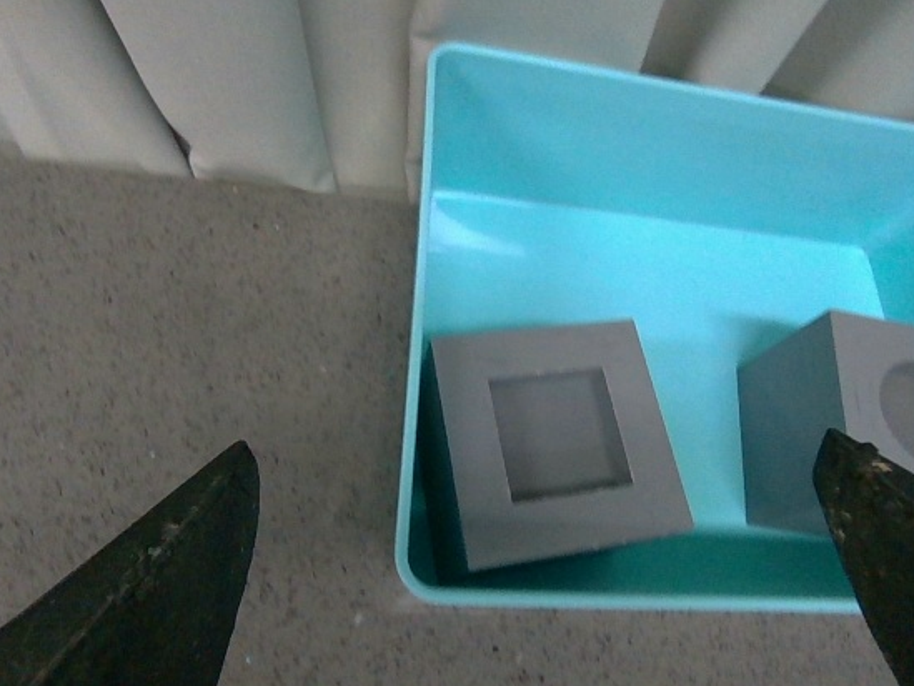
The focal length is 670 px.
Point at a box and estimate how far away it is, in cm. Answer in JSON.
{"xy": [553, 463], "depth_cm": 26.3}
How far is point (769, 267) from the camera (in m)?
0.419
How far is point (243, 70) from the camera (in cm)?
28.6
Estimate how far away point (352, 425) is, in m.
0.330
